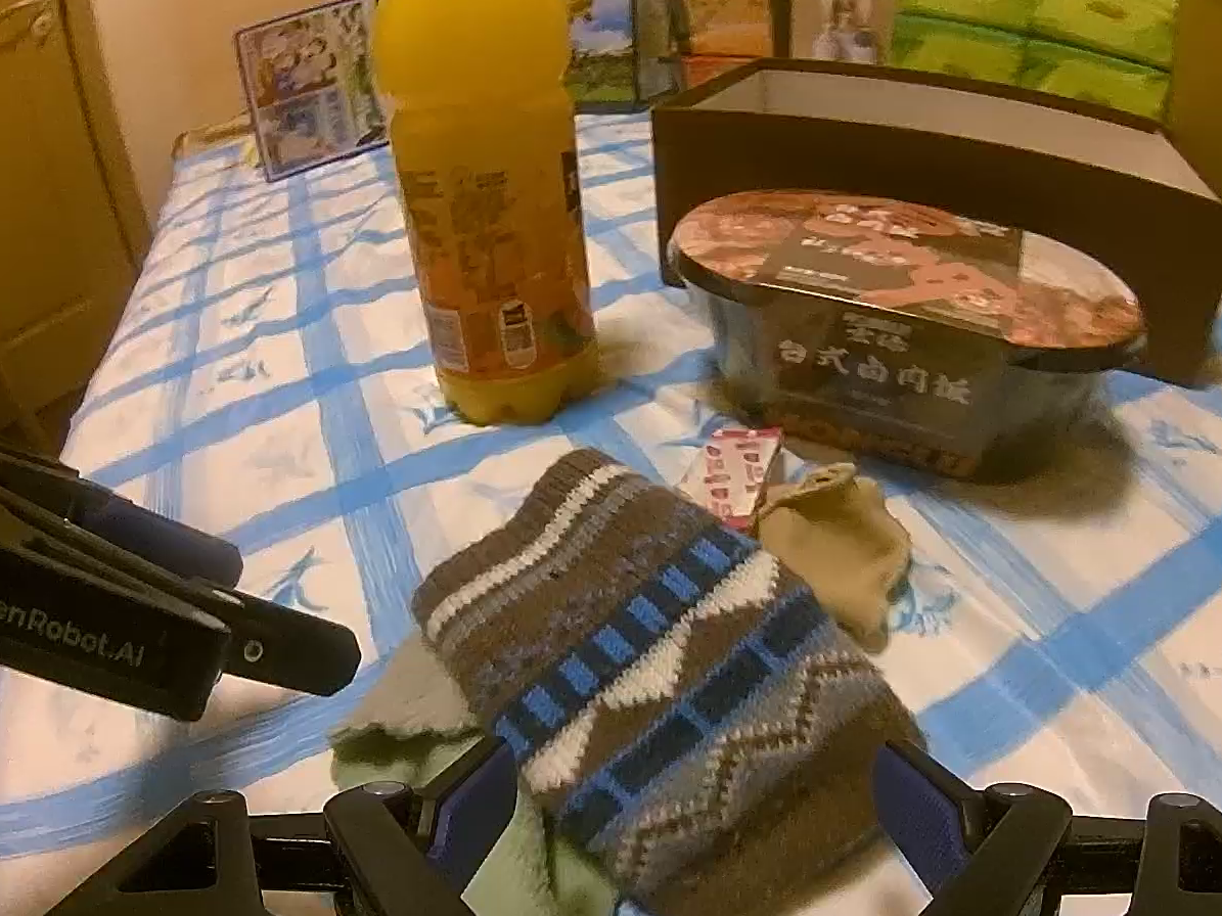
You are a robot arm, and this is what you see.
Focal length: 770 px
Which edge of the photo, left or right, is the dark box @ (x=1086, y=177) nearer to? right
To centre the dark box @ (x=1086, y=177) in the frame, would a left or right pan of the camera help? right
